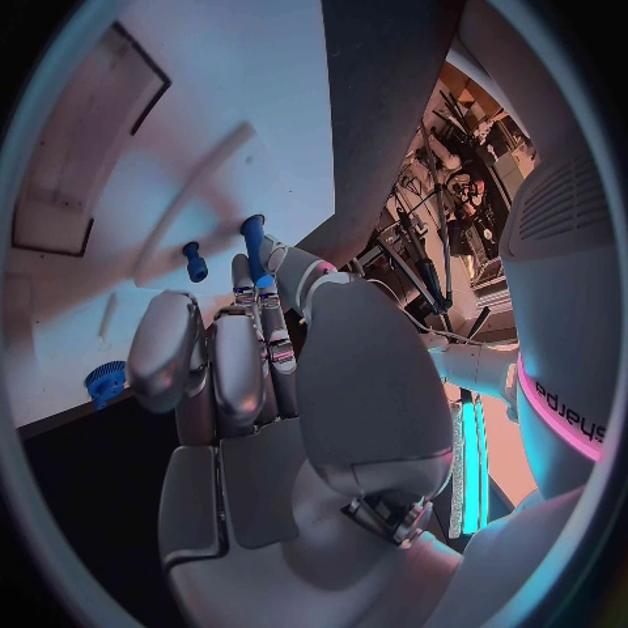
Query: Say the depth of the spot at pixel (226, 148).
Options: 35mm | 25mm | 50mm | 72mm
Result: 72mm
Query: whats closer to the camera the spot at pixel (444, 368) or the spot at pixel (423, 178)
Options: the spot at pixel (423, 178) | the spot at pixel (444, 368)
Result: the spot at pixel (444, 368)
Query: How far back from the lens is the spot at pixel (444, 338)?
Options: 392mm | 846mm
Result: 392mm
Query: Tell me the distance from the viewpoint to the spot at pixel (238, 172).
Options: 88mm | 53mm
Result: 88mm
Query: distance from camera to the spot at pixel (365, 195)?
Options: 246mm | 54mm | 25mm | 115mm
Result: 246mm
